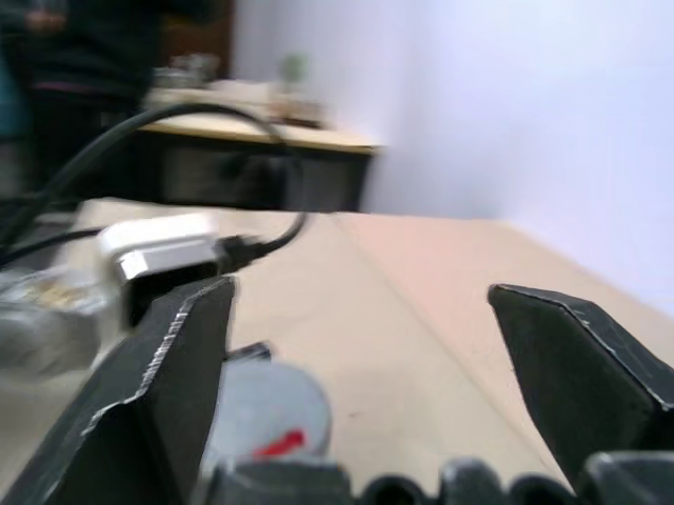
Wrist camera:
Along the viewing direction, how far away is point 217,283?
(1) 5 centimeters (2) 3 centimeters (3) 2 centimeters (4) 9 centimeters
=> 4
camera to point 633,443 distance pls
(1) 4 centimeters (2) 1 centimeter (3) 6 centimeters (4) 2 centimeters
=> 3
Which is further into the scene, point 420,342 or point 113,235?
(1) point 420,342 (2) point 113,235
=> 1
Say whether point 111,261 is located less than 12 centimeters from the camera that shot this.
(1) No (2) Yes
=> 1
